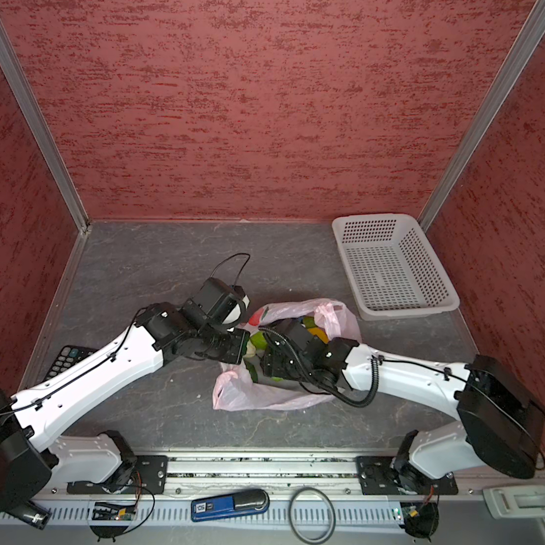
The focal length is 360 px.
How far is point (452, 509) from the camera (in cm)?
72.5
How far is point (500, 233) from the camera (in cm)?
92.7
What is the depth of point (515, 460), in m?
0.44
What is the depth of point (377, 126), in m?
0.99
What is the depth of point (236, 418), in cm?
83.0
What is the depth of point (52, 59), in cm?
86.1
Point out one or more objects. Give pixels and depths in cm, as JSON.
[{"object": "white perforated plastic basket", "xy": [391, 265], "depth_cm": 112.2}, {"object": "pink printed plastic bag", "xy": [235, 388], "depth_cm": 67.1}, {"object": "black cable ring", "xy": [333, 509], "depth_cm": 71.0}, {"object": "small black device", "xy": [23, 507], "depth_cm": 69.0}, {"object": "white plastic latch box", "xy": [505, 501], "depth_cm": 69.5}, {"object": "aluminium front rail", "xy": [120, 476], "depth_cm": 64.3}]
